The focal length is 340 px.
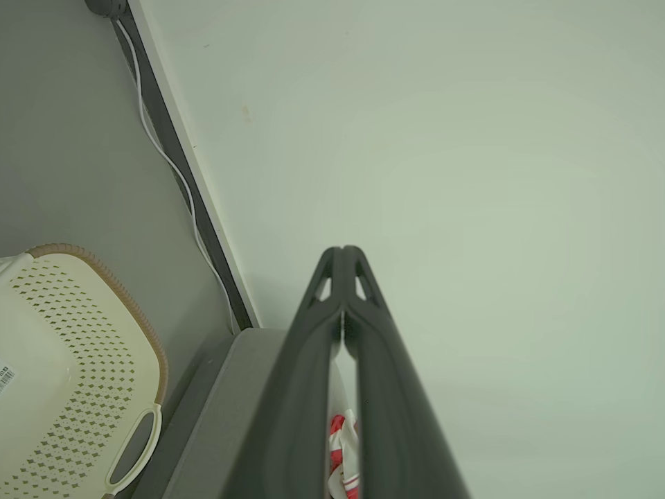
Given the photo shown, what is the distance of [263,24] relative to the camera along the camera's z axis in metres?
0.488

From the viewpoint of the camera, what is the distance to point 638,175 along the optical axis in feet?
1.785

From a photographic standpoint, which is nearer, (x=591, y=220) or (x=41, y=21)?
(x=41, y=21)

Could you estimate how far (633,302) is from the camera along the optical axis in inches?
27.84

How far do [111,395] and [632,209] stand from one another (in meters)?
0.876

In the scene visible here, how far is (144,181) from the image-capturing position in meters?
0.585

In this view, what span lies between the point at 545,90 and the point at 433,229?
0.295 meters

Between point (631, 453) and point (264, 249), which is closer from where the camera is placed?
point (264, 249)

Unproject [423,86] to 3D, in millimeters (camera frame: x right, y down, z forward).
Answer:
(141, -253, 515)

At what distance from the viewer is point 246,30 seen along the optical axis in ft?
1.627

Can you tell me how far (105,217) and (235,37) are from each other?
34.2 centimetres

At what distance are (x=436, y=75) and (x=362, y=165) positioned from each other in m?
0.187

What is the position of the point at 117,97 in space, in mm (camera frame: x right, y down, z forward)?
(-347, -246, 524)

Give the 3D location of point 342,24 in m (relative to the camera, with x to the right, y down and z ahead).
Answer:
(0.014, -0.327, 0.476)

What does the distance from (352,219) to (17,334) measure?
1.774 feet

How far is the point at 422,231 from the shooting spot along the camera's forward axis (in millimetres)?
686

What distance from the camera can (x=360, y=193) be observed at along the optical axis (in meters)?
0.651

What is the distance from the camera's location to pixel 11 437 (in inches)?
14.78

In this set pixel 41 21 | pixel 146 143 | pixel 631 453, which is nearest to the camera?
pixel 41 21

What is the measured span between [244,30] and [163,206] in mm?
343

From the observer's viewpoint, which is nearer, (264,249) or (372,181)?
(372,181)

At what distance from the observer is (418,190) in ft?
2.064

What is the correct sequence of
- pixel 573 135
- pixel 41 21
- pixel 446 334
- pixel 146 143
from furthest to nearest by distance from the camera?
1. pixel 446 334
2. pixel 146 143
3. pixel 573 135
4. pixel 41 21
